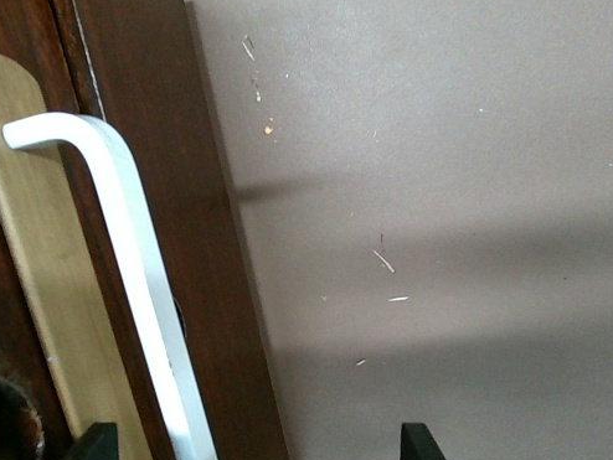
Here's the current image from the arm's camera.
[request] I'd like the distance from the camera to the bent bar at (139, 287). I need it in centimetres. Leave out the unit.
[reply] 13.6
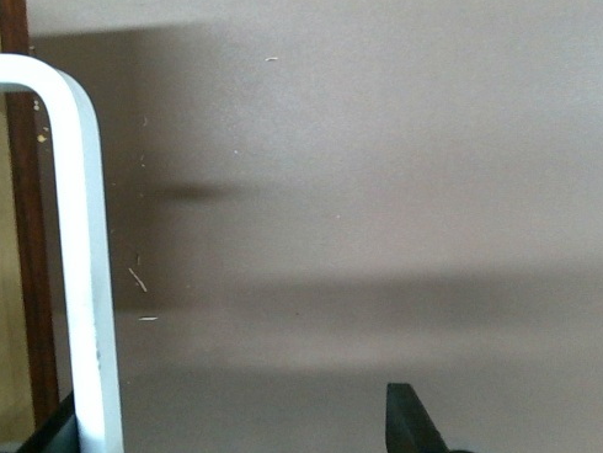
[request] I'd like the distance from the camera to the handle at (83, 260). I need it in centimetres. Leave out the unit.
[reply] 12.0
